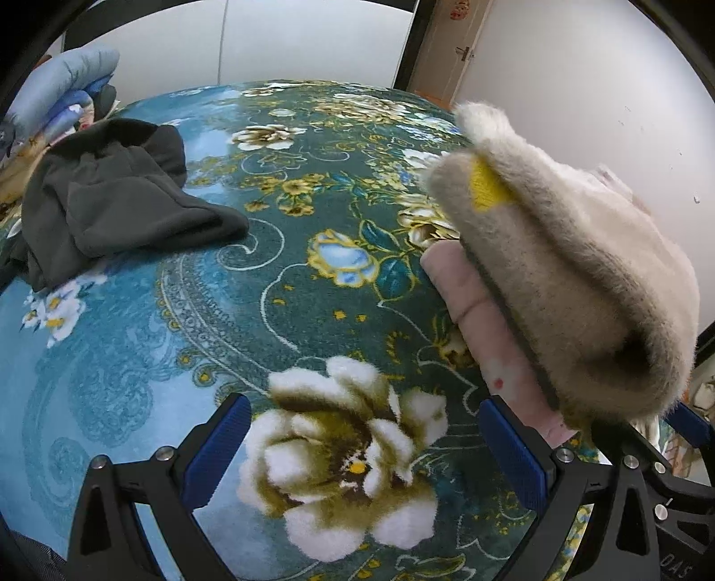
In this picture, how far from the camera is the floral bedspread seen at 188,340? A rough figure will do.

21 cm.

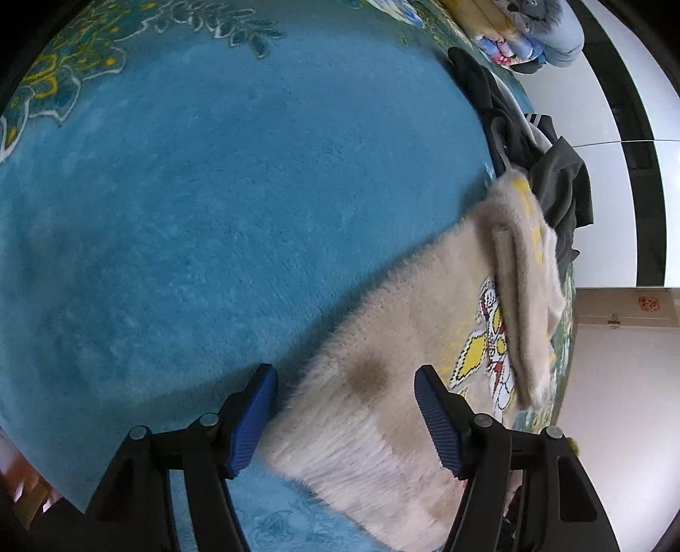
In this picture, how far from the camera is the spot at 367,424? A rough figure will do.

12 cm.

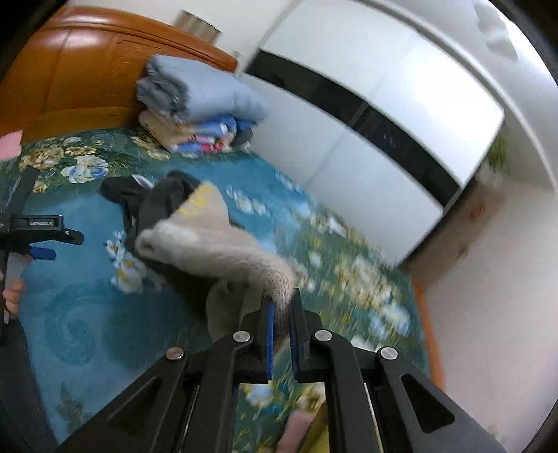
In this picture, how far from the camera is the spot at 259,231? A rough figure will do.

78 cm.

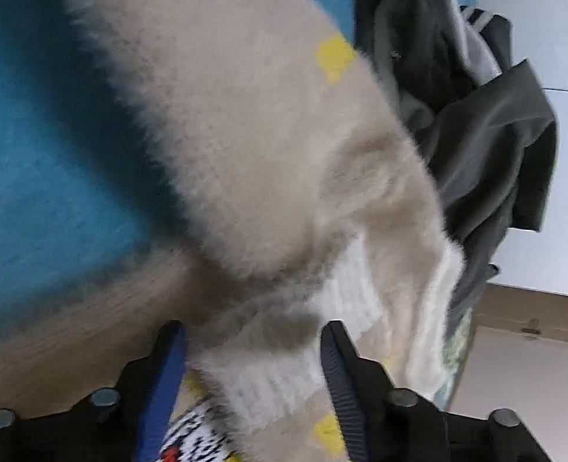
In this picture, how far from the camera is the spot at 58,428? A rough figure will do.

6 cm.

